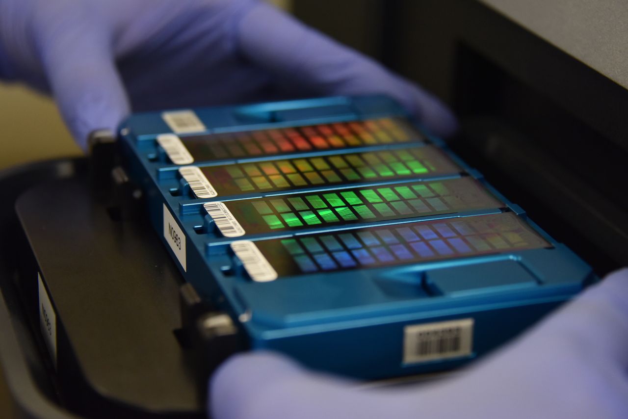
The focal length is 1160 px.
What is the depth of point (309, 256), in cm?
24.0
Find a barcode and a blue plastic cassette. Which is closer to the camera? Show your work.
Barcode: pixel (437, 340), depth ≈ 22.5 cm
Blue plastic cassette: pixel (346, 232), depth ≈ 25.0 cm
Compare the depths: 22.5 < 25.0
Answer: barcode
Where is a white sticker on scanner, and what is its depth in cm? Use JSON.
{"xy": [47, 320], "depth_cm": 26.1}
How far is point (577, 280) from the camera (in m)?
0.233
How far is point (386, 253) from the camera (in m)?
0.241
